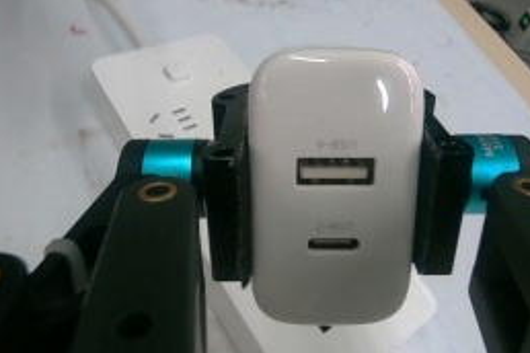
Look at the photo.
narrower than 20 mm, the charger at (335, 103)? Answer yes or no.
no
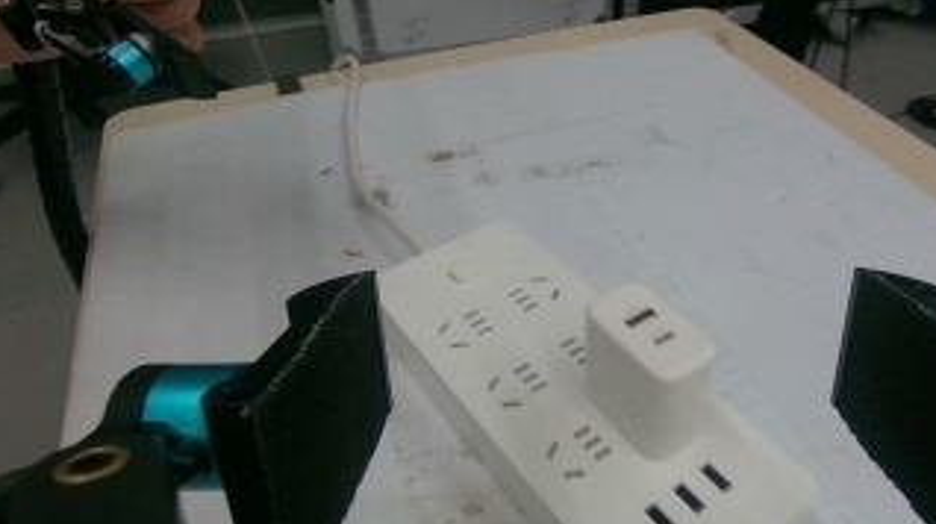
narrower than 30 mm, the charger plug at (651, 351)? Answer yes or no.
no
